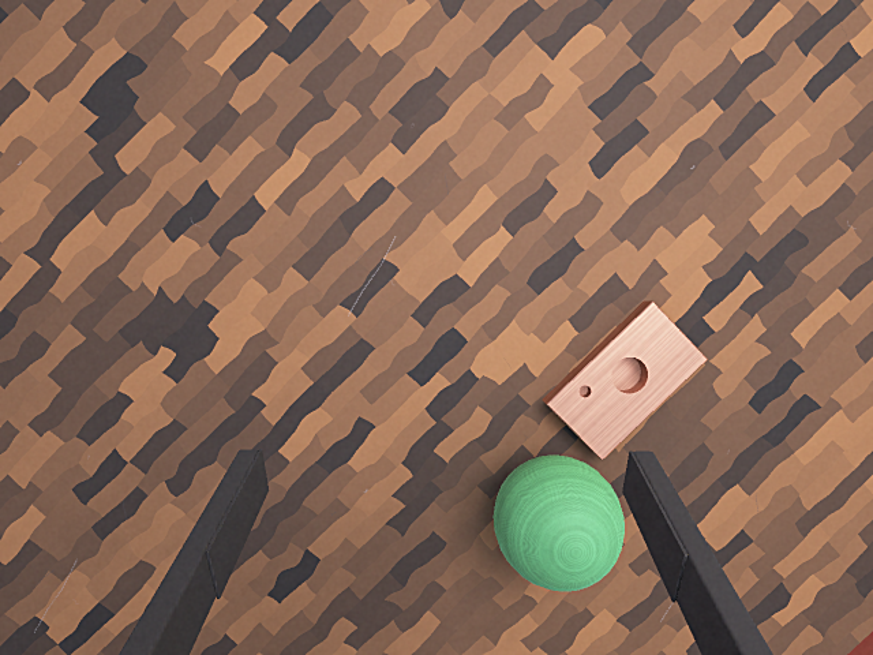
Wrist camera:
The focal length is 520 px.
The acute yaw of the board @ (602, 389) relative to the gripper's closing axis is 45°.
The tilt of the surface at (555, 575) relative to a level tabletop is 28°.
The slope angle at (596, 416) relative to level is 0°.
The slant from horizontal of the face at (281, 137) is 0°.
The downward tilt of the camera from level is 85°.
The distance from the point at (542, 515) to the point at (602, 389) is 3 in.
